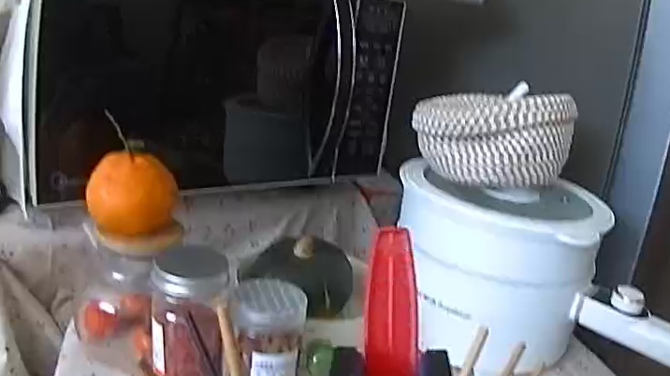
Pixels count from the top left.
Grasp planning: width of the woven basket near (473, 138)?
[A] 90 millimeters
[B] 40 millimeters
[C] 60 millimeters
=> [A]
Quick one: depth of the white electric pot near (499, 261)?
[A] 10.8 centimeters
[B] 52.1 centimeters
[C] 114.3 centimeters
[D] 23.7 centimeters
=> [B]
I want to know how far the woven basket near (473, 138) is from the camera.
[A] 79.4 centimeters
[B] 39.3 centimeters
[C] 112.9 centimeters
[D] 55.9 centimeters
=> [D]
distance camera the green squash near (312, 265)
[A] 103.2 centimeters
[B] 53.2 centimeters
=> [B]
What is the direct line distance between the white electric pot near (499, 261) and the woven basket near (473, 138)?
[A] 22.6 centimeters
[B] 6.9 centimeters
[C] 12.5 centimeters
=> [C]
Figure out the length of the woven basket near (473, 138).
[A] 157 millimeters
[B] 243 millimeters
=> [A]
